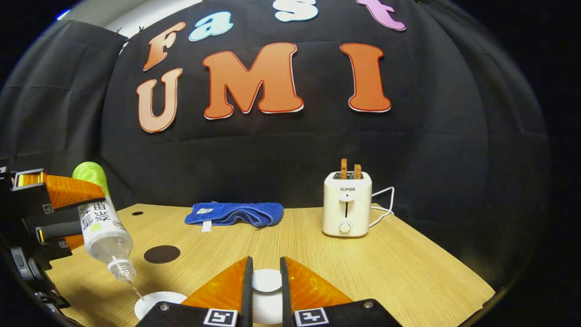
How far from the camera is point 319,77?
0.557 meters

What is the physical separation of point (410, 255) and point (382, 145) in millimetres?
385

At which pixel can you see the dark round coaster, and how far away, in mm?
[162, 254], 313 mm

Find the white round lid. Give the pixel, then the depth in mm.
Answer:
(267, 282), 106 mm

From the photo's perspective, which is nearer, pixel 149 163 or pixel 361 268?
pixel 361 268

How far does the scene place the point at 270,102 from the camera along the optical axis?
1.930 feet

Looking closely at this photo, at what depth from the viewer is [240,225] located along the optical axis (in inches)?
20.66

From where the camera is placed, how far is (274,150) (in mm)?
612

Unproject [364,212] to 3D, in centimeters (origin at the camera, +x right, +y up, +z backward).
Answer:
(16.8, -11.9, -38.8)

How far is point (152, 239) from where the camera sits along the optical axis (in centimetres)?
37.9

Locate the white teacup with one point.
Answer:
[154, 300]

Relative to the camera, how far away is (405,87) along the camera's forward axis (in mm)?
511

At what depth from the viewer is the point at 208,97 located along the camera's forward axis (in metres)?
0.614

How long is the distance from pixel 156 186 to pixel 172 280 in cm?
59.1

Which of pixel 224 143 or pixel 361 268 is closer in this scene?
pixel 361 268

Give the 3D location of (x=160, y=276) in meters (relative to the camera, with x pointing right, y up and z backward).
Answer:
(-0.234, -0.240, -0.231)

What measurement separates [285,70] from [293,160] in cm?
34.2

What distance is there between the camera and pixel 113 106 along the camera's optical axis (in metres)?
0.652

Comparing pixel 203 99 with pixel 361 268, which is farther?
pixel 203 99

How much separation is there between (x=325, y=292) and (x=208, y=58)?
82.8 cm
